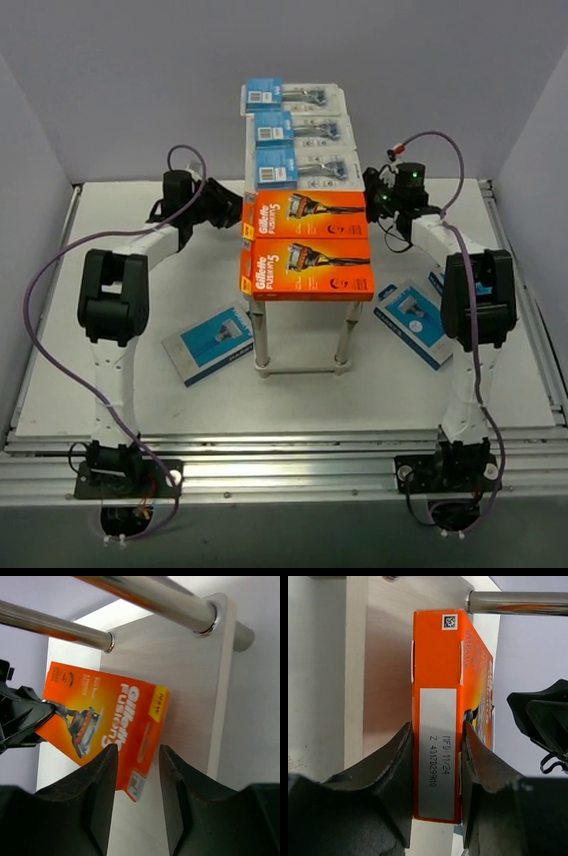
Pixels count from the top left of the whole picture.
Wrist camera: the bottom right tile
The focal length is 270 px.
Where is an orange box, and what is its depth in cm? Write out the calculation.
Location: (441, 665)
Edge pixels: (452, 609), (452, 823)
Size in pixels = 823 - 609 = 214 px
Physical size ≈ 9.6 cm
Distance = focal length × physical size / size in pixels = 270 × 9.6 / 214 = 12.1 cm
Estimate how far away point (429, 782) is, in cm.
12.2
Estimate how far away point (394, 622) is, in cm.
18.1
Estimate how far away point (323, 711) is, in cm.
21.8
